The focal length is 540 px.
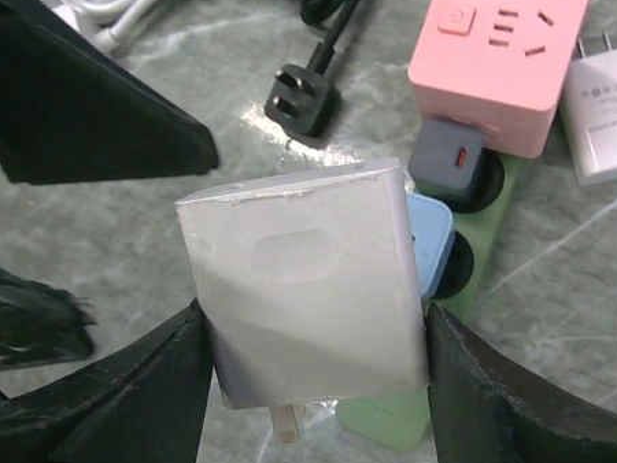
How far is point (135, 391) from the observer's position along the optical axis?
9.4 centimetres

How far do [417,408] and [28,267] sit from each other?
28.1 cm

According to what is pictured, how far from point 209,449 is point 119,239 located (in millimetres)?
145

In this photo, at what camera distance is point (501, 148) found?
0.25 m

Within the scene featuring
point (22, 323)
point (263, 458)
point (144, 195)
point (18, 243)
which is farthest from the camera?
point (18, 243)

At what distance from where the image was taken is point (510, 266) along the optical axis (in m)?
0.28

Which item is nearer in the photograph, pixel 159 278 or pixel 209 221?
pixel 209 221

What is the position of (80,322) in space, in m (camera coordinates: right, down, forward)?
(-0.042, 0.017, 0.102)

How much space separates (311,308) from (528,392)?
0.06 meters

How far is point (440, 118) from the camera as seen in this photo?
0.775 ft

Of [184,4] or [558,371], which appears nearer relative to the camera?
[558,371]

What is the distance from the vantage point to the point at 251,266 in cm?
12.8

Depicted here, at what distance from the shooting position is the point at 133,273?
13.78 inches

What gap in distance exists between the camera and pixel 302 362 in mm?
132

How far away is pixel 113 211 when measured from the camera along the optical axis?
0.36 m

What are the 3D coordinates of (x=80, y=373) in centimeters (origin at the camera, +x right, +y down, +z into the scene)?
(-4.1, 2.5, 9.8)

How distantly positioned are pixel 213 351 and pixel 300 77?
210 millimetres

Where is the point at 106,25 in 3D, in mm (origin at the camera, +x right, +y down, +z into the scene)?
(-139, -142, 383)

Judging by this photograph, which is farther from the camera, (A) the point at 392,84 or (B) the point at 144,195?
(B) the point at 144,195

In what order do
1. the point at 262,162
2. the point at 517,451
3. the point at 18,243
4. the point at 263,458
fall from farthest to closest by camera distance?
the point at 18,243, the point at 262,162, the point at 263,458, the point at 517,451

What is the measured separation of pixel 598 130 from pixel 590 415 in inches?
8.56

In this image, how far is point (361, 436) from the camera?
288 mm

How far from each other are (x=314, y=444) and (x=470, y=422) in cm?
22.0
